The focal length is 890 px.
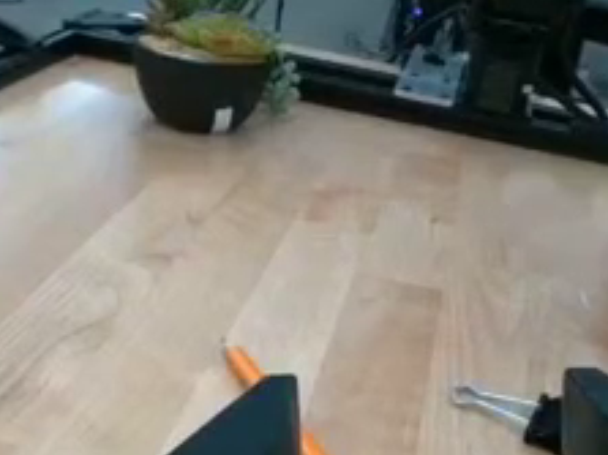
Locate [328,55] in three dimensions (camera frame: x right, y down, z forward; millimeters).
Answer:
(24, -160, 828)

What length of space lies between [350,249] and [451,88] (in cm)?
30.4

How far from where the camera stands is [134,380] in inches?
14.62

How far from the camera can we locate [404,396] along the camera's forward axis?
386 mm

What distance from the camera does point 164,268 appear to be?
46.0 centimetres

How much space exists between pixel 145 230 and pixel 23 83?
26.0cm

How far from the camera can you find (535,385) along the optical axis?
406 mm

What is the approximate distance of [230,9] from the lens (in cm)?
65.7

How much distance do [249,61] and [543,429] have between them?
35.4 cm

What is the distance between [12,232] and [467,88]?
40.9 centimetres

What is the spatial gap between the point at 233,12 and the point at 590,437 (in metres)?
0.596

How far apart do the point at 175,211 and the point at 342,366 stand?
0.559 feet

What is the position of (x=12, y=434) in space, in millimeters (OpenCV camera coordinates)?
(-108, 77, 330)

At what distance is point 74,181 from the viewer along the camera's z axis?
54.3 cm

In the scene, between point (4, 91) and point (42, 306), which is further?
point (4, 91)

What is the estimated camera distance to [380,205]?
1.882ft

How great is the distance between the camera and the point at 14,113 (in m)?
0.629

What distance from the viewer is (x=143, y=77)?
64.0 centimetres

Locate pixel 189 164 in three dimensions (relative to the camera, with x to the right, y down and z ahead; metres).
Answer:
(-0.075, -0.041, 0.591)
